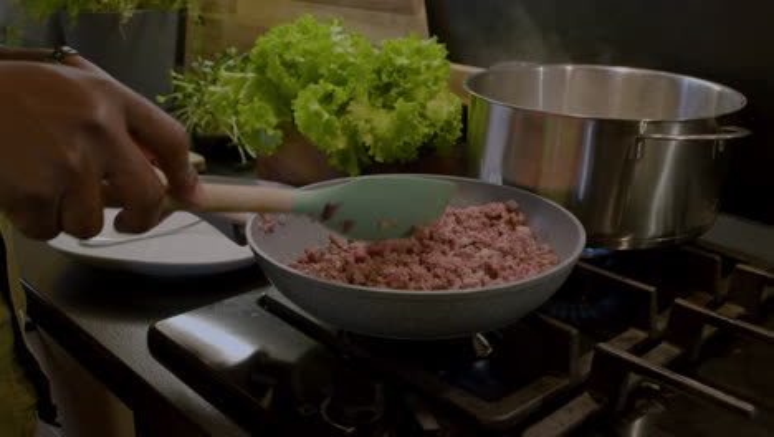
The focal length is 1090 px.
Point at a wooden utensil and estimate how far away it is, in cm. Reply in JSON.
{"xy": [344, 202], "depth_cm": 88.3}
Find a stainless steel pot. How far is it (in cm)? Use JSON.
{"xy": [607, 146], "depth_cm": 94.3}
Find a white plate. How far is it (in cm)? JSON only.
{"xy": [162, 249], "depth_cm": 105.1}
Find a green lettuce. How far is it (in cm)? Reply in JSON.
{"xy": [339, 95], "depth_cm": 113.4}
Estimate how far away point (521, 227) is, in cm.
96.2
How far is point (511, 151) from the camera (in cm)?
99.4
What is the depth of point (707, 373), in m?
0.89
